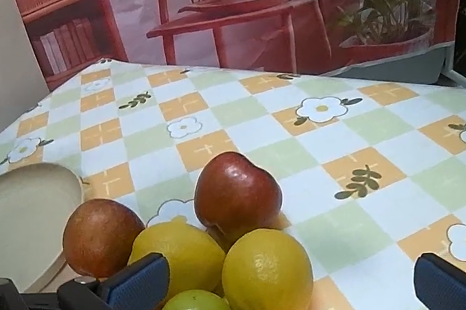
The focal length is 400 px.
Operator: I need the width of the red apple @ 237,195.
Robot: 6.3 centimetres
Operator: Which one is less deep in the scene, the yellow lemon @ 266,277 or the beige plate @ 6,229?
Robot: the yellow lemon
